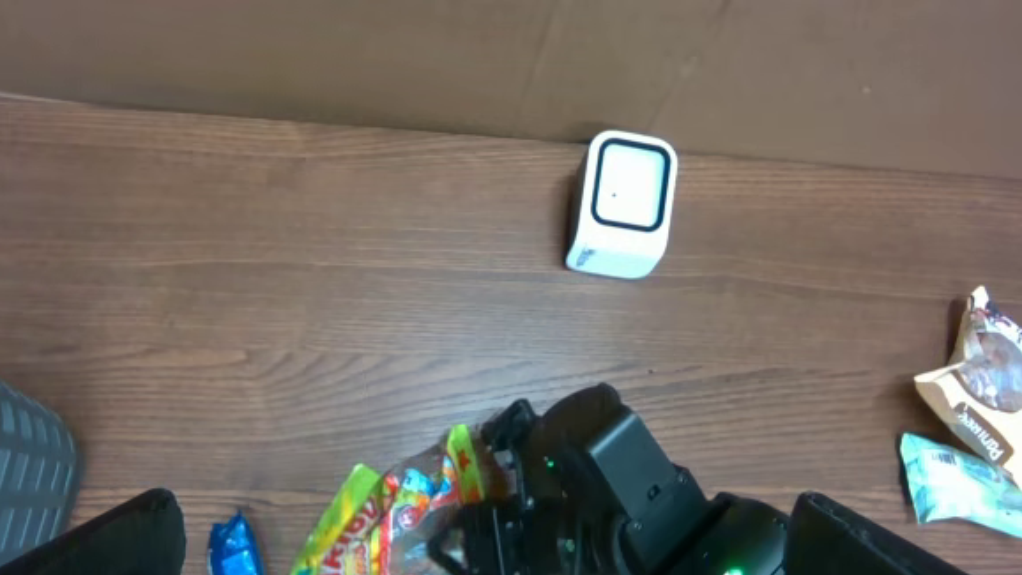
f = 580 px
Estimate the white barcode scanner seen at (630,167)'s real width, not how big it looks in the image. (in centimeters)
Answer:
Approx. 9.4 centimeters
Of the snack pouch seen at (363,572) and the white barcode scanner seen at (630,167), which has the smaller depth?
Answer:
The snack pouch
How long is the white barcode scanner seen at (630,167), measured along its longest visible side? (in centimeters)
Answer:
Approx. 14.1 centimeters
